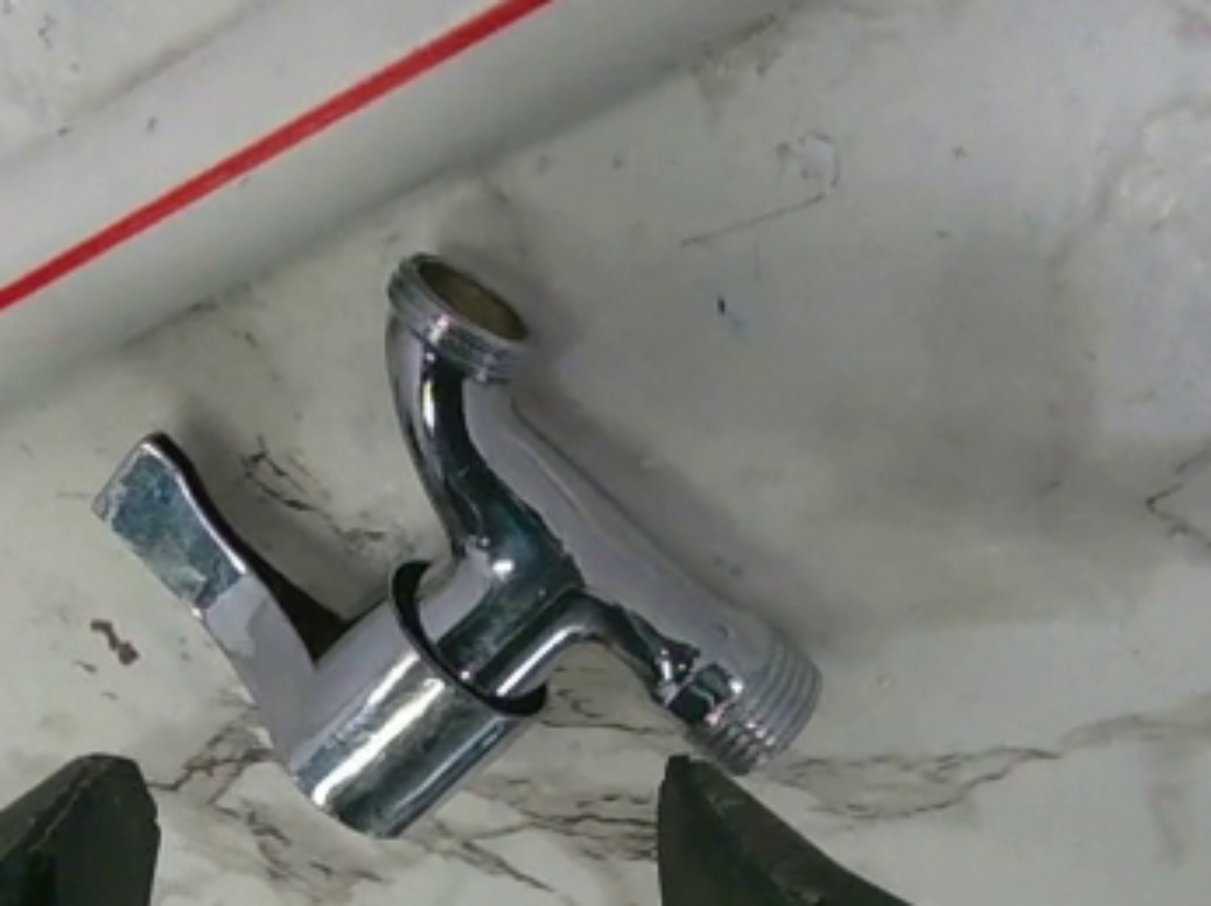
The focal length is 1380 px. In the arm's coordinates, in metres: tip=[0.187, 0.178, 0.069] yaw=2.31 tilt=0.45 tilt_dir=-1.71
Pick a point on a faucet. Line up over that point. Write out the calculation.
Faucet: at (383, 704)
Where the gripper would land: (488, 635)
Offset right in the picture ≈ -0.013 m
Offset up in the picture ≈ -0.010 m
Picture right, in the arm's axes = (cos(yaw), sin(yaw)) = (cos(2.31), sin(2.31)) = (-0.674, 0.739)
Picture up, in the arm's axes = (-sin(yaw), cos(yaw)) = (-0.739, -0.674)
Move = offset right × picture right + offset up × picture up = -0.013 × (-0.674, 0.739) + (-0.010) × (-0.739, -0.674) = (0.016, -0.003) m
New position = tip + move = (0.187, 0.178) + (0.016, -0.003) = (0.203, 0.175) m
Length of the move = √(0.016² + (-0.003)²) = 0.016 m
Lined up already (within 0.02 m)? 0.016 < 0.02, so yes
